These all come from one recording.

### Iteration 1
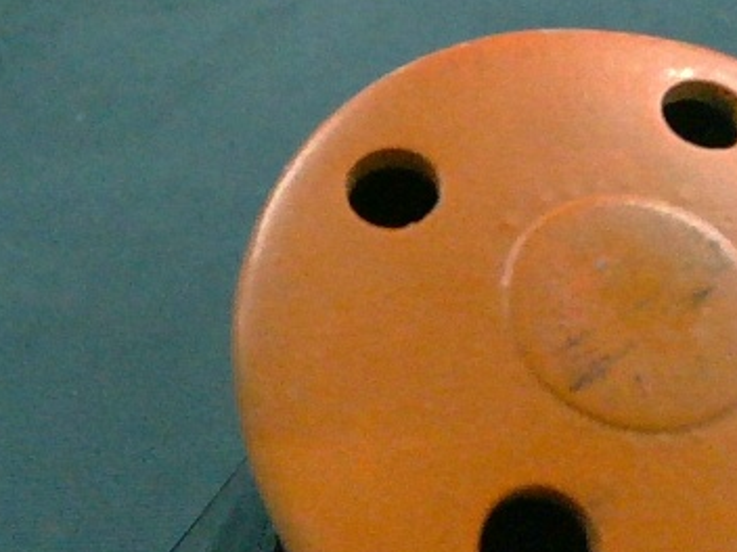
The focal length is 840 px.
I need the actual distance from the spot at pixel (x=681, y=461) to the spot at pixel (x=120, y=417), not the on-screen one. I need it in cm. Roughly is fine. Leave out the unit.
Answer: 34
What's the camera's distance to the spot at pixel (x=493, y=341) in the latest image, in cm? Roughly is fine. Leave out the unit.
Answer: 7
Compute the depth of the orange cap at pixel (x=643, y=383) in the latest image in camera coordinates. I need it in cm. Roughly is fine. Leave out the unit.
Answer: 7

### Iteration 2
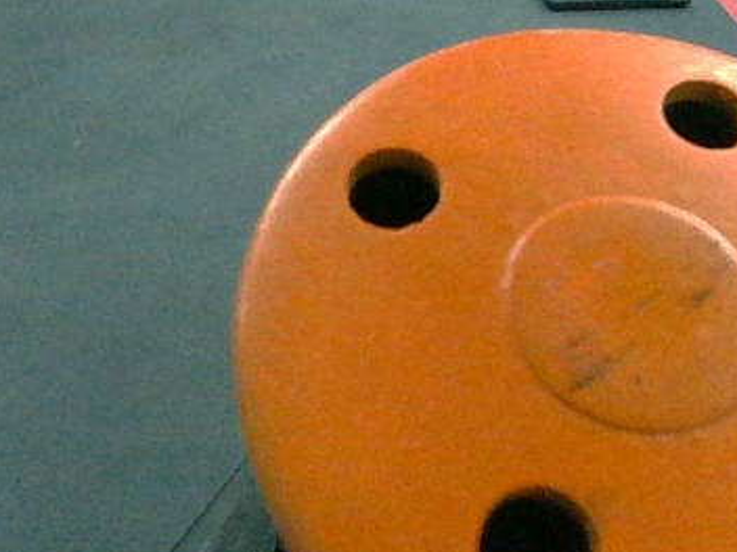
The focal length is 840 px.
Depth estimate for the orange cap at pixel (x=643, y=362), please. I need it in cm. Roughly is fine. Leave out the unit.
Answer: 7
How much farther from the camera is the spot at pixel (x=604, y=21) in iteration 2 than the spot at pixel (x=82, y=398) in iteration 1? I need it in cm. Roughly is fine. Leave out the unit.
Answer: 51
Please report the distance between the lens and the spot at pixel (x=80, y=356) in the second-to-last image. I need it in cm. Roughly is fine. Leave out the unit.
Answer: 41
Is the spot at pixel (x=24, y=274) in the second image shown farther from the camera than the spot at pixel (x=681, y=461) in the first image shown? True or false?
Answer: True.
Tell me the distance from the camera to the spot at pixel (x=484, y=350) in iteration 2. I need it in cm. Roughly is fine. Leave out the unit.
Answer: 7
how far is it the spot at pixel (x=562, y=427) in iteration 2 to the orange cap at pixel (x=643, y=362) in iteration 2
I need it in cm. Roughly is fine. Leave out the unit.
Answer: 1
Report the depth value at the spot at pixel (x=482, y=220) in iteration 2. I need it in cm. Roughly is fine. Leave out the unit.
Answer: 8
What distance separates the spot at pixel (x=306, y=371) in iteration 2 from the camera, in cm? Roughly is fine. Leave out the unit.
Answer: 7
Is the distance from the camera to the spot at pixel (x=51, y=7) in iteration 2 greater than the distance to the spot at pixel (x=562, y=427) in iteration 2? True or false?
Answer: True.
